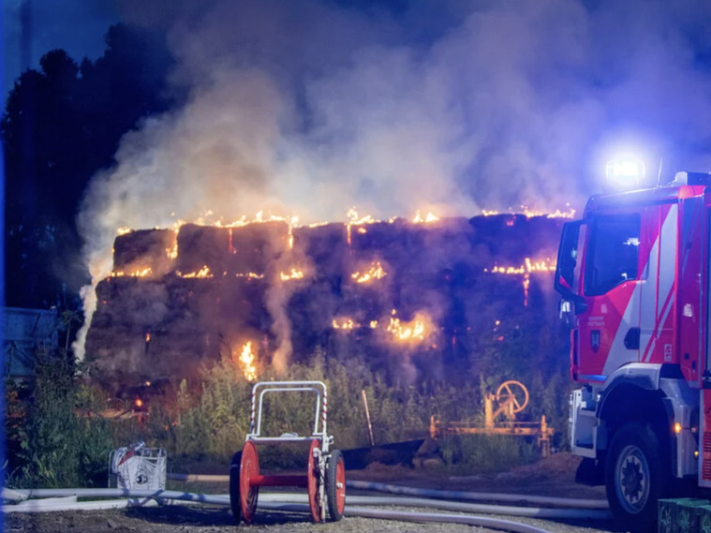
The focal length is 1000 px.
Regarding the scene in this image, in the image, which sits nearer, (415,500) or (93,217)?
(415,500)

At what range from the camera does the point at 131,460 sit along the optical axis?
13112mm

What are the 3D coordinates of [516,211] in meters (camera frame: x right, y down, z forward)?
(3.94, -1.35, 24.47)

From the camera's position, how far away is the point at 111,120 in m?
39.3

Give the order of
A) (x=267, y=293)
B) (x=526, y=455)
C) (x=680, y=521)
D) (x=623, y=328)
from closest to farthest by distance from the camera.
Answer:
(x=680, y=521) → (x=623, y=328) → (x=526, y=455) → (x=267, y=293)

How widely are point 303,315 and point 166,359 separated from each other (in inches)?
154

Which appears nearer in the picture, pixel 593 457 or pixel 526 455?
pixel 593 457

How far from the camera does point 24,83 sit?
3970 centimetres

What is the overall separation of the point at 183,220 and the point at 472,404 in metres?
10.1

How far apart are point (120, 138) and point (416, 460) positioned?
79.6 feet

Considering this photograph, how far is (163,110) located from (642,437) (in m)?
29.8

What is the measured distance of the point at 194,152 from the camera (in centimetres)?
2856

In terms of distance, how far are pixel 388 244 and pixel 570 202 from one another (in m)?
4.52

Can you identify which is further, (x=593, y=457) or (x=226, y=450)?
(x=226, y=450)

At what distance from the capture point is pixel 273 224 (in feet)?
83.4

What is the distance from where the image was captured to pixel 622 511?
1092cm

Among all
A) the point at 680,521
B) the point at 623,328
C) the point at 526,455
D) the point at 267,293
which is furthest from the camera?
the point at 267,293

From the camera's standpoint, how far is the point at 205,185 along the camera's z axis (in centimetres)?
2765

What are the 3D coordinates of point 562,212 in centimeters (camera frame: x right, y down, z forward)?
(488, -128, 2353)

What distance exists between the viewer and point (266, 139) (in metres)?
28.3

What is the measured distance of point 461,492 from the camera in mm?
13713

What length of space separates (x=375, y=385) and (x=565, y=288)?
11004 mm

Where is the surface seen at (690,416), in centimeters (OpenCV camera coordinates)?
(344, 154, 1019)
